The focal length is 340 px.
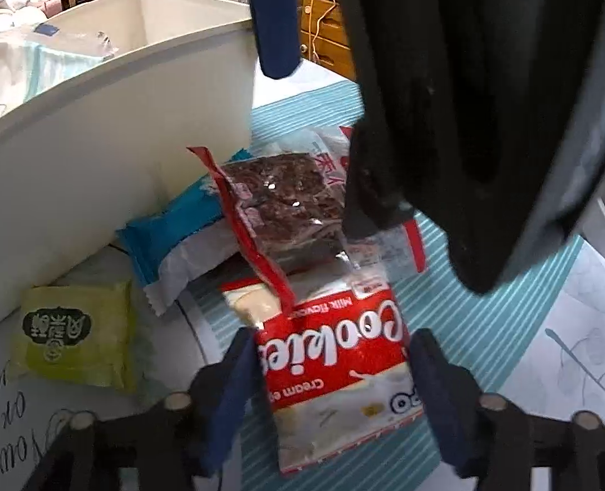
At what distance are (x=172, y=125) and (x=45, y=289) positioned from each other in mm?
94

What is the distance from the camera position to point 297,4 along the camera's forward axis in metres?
0.11

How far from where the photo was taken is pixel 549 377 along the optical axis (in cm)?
11.9

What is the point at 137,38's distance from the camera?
264 mm

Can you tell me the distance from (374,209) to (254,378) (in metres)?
0.07

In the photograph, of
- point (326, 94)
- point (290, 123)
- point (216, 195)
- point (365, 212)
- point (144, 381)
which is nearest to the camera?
point (365, 212)

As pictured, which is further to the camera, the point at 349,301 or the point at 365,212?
the point at 349,301

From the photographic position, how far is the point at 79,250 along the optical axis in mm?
137

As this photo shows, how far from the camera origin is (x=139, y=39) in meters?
0.27

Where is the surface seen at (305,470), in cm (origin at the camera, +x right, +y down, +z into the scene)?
(-0.1, 7.9, 10.1)

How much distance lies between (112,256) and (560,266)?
0.25m

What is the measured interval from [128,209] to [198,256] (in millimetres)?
47

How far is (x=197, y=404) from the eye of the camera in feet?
0.26

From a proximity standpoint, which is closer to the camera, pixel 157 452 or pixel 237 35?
pixel 157 452

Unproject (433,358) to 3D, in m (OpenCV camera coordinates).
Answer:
(0.039, 0.035, 0.093)

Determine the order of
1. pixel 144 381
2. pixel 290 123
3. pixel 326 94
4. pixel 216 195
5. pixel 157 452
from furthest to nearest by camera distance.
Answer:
pixel 326 94
pixel 290 123
pixel 216 195
pixel 144 381
pixel 157 452

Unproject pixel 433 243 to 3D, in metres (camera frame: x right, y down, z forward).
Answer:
(0.066, -0.001, 0.164)

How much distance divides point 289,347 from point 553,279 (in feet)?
0.50

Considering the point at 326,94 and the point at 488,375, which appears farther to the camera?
the point at 326,94

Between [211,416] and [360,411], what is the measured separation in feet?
0.17

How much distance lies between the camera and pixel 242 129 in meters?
0.16

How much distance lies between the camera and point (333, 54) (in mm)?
1080

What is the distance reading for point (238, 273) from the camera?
5.67 inches
